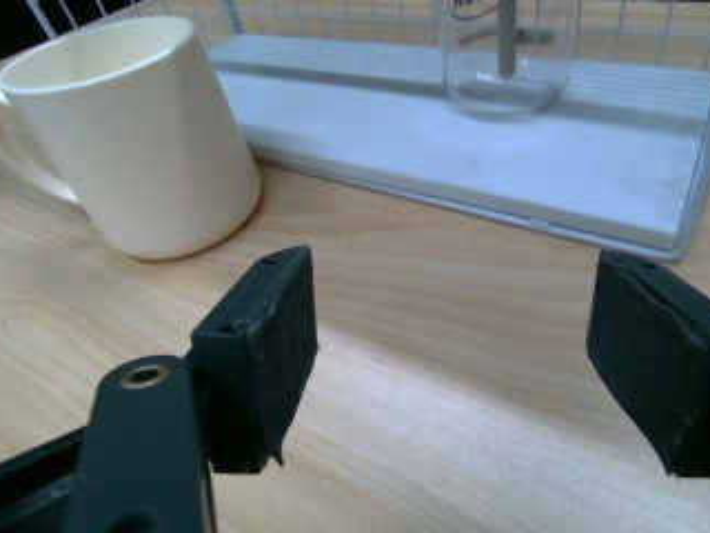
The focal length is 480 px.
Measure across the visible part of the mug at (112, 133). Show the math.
Real size ~ 11.4 cm
Edge pixels: (70, 34), (167, 259)
Apparent size = sqrt((167 - 70)**2 + (259 - 34)**2) = 245 px
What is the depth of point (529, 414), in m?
0.160
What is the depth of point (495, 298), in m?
0.198
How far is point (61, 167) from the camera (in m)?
0.207
